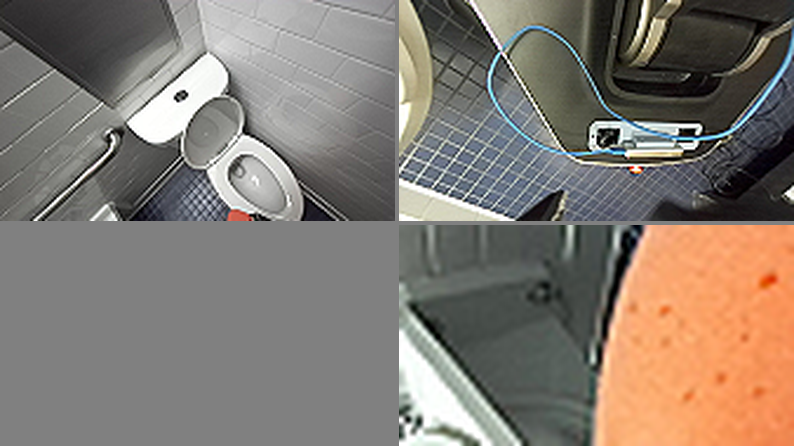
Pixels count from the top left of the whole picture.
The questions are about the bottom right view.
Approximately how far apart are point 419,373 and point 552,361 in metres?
0.23

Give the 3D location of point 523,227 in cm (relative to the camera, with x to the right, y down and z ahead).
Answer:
(-11.2, -17.1, 85.2)

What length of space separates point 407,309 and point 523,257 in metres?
0.21

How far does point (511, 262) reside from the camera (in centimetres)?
88.2

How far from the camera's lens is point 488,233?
0.82 meters

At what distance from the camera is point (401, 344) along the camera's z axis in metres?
0.75

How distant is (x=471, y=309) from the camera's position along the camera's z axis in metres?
0.84

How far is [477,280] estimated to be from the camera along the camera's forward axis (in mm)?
836

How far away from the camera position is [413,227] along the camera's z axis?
73.7 centimetres

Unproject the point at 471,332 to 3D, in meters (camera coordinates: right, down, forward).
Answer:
(-0.198, -0.003, 0.864)

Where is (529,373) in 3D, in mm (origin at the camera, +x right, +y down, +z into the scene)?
(-108, 64, 871)

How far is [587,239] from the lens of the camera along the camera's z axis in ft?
3.10

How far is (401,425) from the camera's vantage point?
2.669ft

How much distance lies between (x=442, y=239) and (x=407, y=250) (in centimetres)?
5.0

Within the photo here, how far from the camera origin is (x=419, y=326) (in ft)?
2.41

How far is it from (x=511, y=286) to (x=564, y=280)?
136mm
